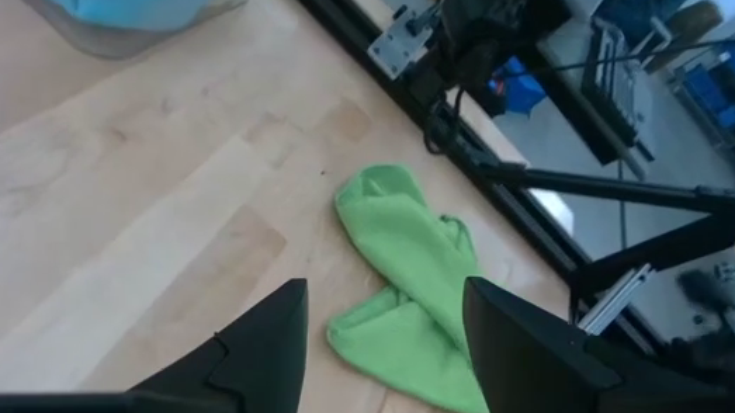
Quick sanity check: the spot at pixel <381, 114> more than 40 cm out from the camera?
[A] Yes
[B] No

[A]

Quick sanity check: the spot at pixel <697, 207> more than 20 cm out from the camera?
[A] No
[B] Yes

[B]

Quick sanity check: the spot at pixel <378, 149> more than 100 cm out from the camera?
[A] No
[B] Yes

[A]

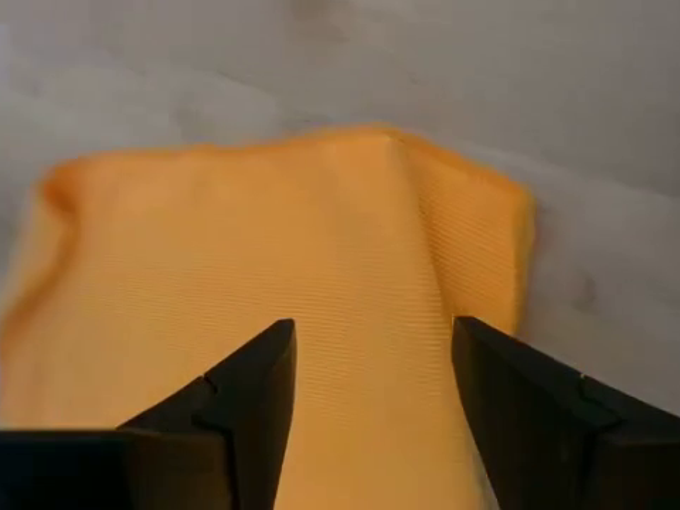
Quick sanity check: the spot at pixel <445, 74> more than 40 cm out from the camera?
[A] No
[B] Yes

[A]

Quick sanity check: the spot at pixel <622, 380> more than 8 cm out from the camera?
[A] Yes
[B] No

[A]

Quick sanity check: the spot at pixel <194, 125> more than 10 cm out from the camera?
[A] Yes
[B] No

[A]

